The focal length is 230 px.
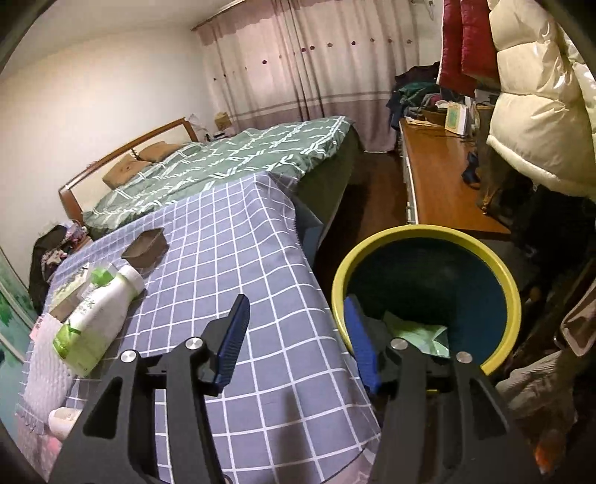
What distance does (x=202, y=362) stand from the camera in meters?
0.07

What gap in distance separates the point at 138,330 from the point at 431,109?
1.96 metres

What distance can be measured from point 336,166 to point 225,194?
43.44 inches

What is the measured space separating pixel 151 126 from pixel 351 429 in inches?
122.95

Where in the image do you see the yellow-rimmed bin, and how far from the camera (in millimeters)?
(425, 232), 293 millimeters

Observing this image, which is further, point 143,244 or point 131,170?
point 131,170

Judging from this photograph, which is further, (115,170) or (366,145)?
(366,145)

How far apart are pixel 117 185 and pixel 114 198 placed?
0.28 meters

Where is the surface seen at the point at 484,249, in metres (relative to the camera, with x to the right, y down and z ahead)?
(0.254, 0.007, 0.232)

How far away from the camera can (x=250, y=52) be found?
2.23 meters

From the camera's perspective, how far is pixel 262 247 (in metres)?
0.26

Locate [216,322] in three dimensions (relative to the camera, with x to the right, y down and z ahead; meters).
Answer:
(-0.035, 0.034, 0.091)

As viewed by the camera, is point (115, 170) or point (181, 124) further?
point (181, 124)

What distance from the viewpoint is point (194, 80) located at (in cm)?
249.7

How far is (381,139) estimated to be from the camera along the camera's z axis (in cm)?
243.7

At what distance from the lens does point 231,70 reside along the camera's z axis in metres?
2.47

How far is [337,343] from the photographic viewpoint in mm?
158

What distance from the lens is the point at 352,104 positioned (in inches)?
91.34
